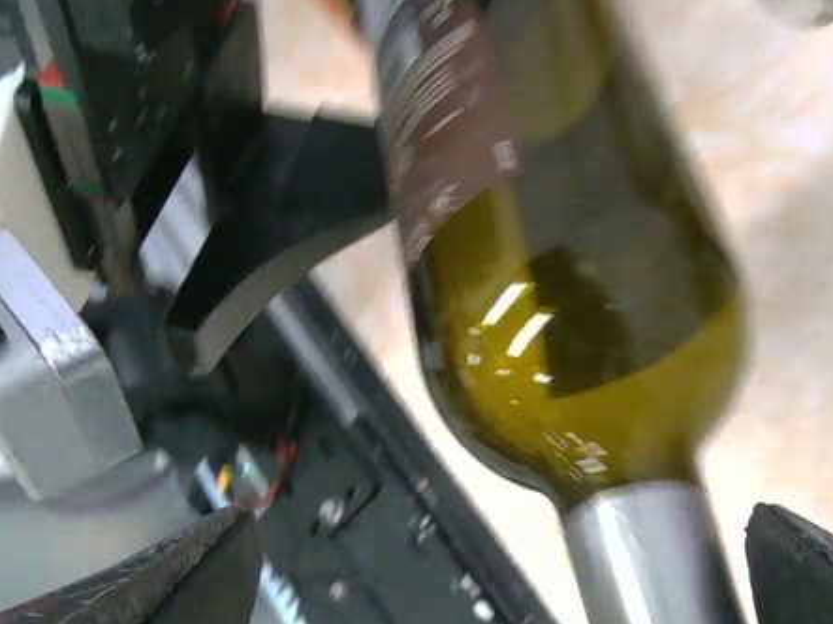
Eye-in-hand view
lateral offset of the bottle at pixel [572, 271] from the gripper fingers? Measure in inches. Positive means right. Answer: +0.5
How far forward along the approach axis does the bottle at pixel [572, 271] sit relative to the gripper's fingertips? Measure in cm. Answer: 3.6
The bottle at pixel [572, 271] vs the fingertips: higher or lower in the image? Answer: higher
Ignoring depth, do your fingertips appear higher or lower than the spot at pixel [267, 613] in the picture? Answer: higher
